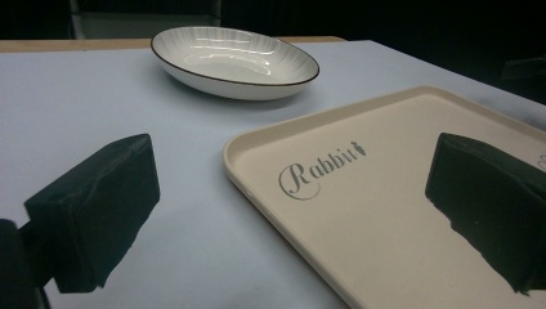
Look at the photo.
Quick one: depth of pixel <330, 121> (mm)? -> 274 mm
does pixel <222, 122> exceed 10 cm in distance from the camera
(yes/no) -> Yes
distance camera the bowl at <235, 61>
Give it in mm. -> 365 mm
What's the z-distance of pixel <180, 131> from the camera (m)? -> 0.217 m
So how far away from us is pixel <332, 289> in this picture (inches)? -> 5.1 in
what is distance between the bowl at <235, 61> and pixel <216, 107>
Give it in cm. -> 12.9 cm
